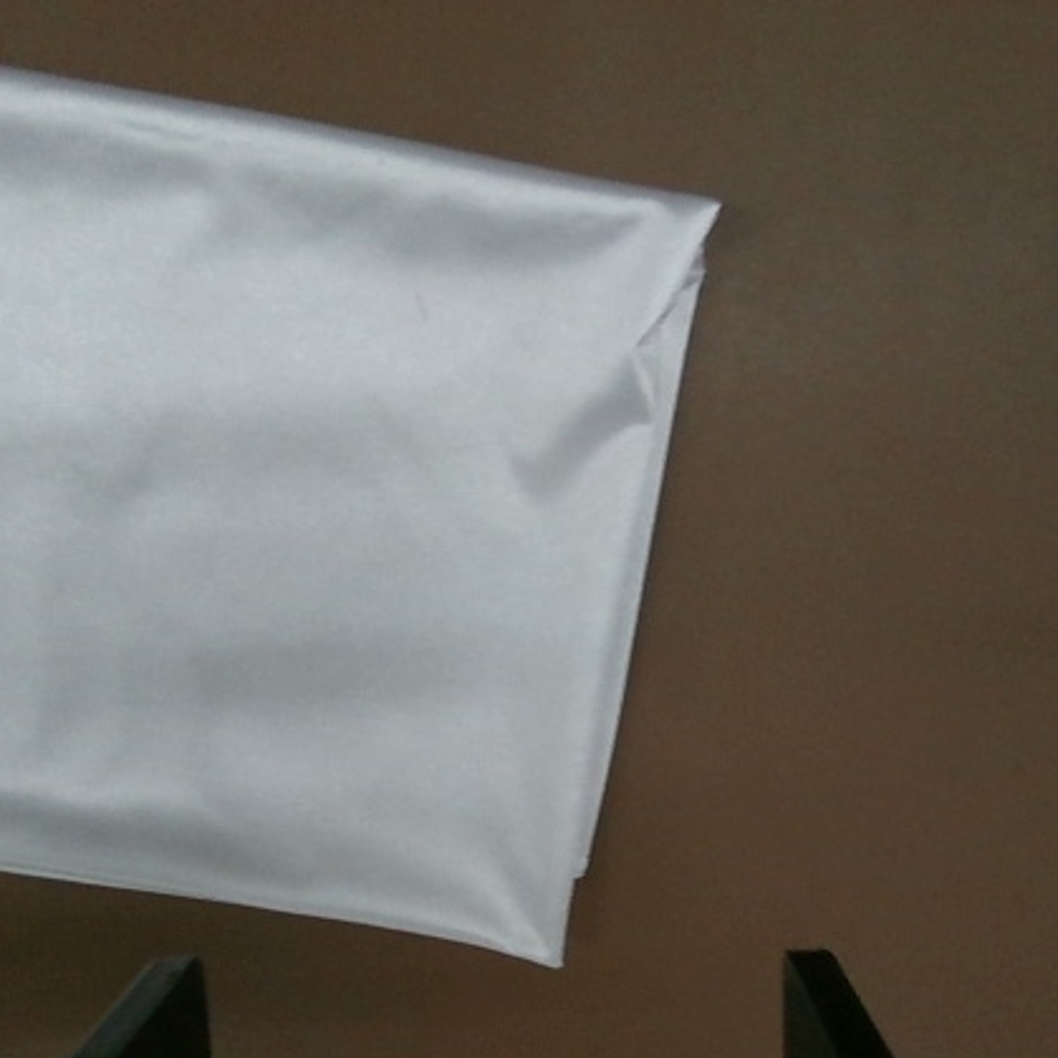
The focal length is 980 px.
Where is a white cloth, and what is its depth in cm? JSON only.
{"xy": [180, 506], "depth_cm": 42.7}
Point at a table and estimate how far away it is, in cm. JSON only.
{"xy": [1013, 506], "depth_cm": 43.4}
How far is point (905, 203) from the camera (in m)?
0.404
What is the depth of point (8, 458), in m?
0.422
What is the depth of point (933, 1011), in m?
0.493
